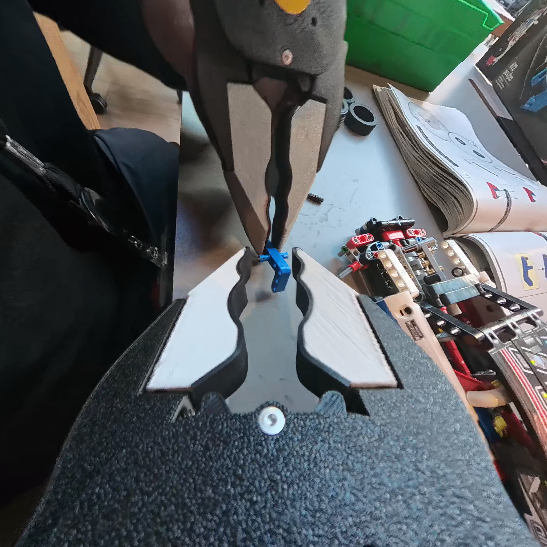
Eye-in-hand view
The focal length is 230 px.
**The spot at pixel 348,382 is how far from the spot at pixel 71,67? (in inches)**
Around 43.6 inches, point to point.

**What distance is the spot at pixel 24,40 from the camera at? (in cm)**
Close to 10.8 centimeters.

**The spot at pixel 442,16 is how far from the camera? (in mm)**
The camera is 311 millimeters from the spot at pixel 442,16.

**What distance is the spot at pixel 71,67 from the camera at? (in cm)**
It's 69.5 centimeters away.

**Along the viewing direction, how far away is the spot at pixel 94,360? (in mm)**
It's 147 millimeters away.

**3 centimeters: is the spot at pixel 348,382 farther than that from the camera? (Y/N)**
Y

